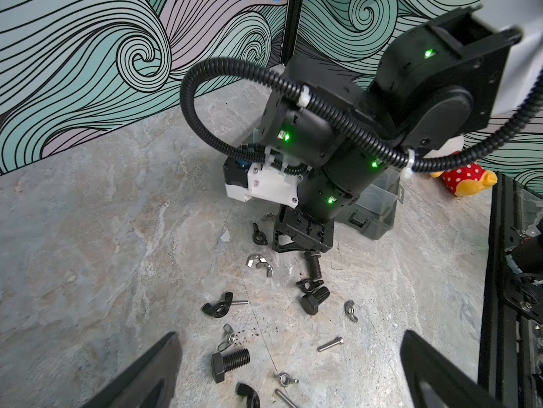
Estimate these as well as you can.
If you tore the picture into two strips with a vertical tear separating the thin screw at x=337, y=340 from the black bolt at x=224, y=363, which strip would the black bolt at x=224, y=363 be on, the left or right strip?
Answer: left
After a horizontal flip of the image, would the black bolt at x=224, y=363 sit on the right side of the thin screw at x=337, y=340?
Answer: yes
